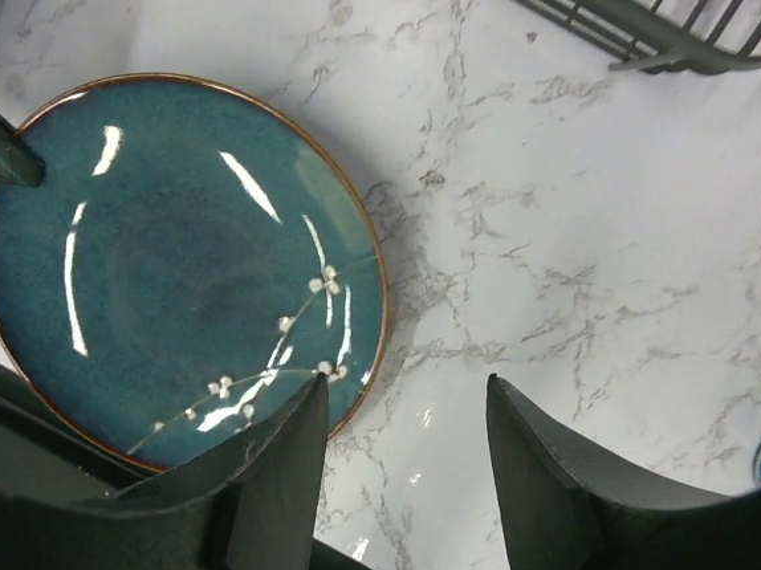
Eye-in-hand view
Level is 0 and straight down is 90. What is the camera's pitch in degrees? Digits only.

76

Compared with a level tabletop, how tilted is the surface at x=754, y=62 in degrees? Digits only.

0

